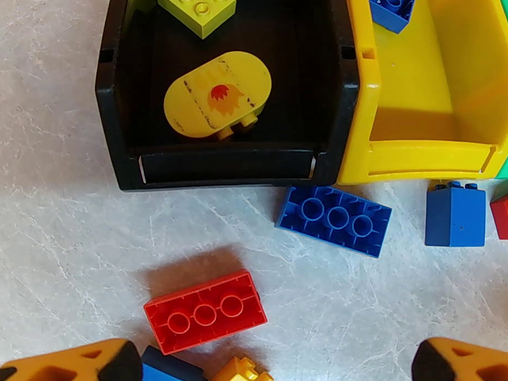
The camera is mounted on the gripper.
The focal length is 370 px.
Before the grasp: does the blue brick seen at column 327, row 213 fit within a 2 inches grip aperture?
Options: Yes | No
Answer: Yes
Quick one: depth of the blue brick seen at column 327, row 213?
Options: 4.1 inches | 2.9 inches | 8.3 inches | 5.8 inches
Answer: 8.3 inches
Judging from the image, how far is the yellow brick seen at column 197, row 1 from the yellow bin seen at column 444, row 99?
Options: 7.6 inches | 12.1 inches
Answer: 7.6 inches
